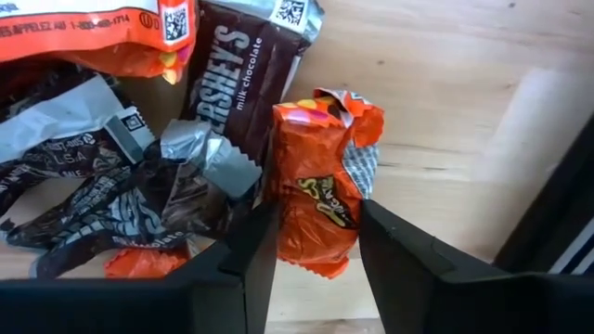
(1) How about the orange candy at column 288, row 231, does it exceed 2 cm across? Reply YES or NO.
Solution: YES
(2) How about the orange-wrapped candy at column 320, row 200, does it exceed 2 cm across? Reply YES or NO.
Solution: YES
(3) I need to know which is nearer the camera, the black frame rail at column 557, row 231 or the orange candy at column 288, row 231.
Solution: the orange candy
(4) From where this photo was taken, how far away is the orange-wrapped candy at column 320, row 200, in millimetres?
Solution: 94 mm
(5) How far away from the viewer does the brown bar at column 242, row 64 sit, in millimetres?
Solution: 75 mm
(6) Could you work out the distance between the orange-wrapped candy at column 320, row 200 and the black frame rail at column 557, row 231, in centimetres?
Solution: 11 cm
